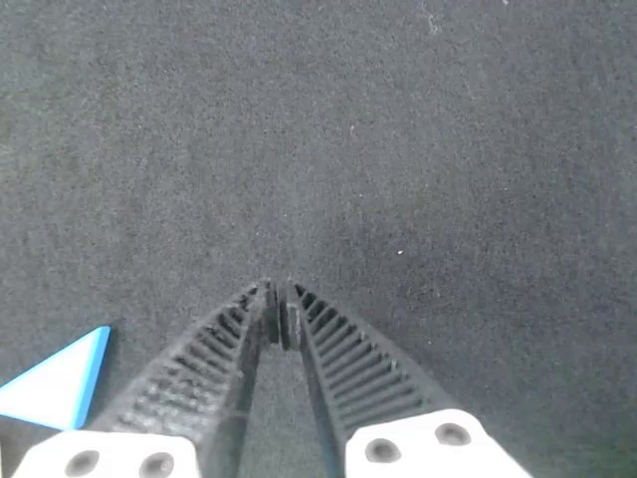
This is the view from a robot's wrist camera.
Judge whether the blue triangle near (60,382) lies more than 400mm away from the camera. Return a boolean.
false
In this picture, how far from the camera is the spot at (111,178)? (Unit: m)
around 0.16m
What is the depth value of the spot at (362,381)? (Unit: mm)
around 89mm
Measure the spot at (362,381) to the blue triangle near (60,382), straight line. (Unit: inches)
around 4in
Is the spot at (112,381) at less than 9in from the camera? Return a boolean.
true
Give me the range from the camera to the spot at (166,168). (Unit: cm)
around 16cm
